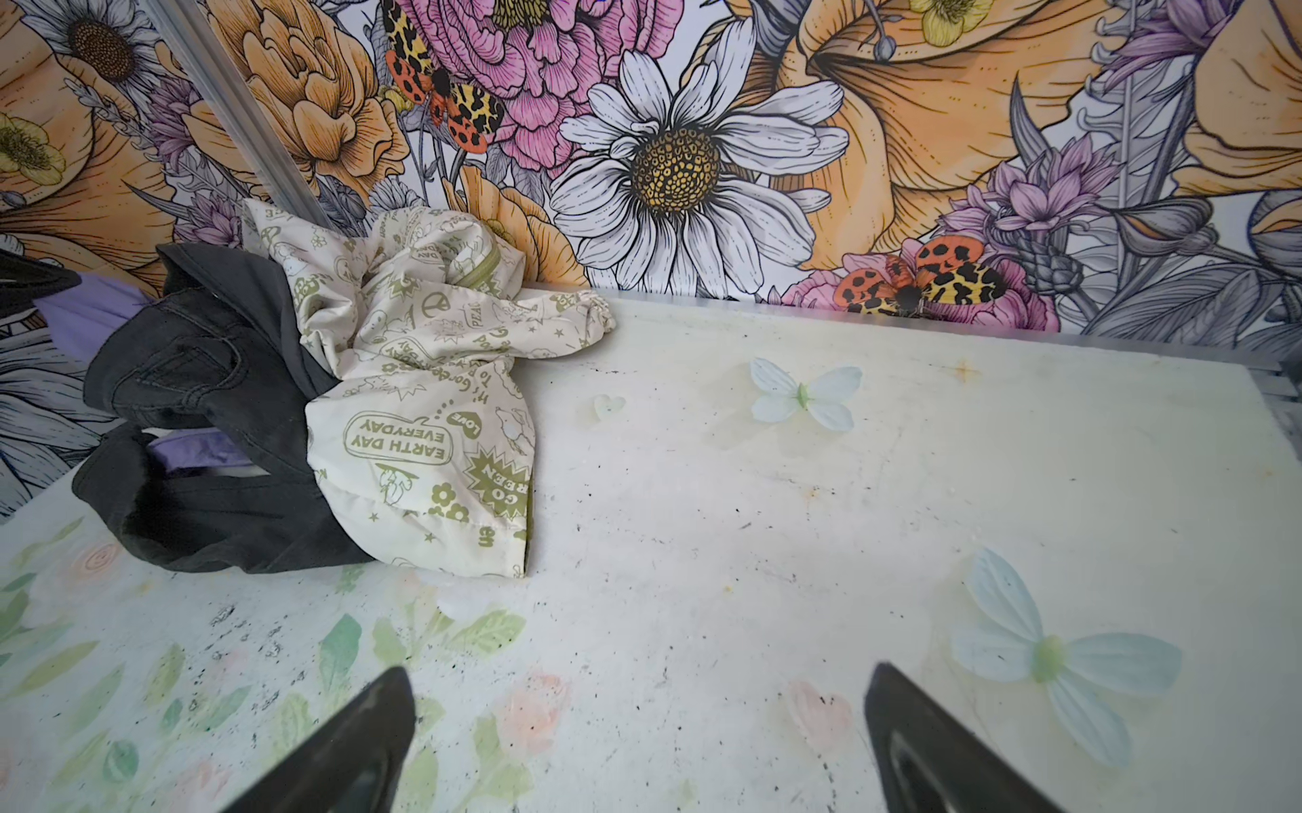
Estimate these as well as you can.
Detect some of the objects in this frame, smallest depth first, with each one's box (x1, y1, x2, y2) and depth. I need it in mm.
- cream printed shirt: [243, 200, 614, 577], 354 mm
- purple cloth: [148, 428, 252, 473], 399 mm

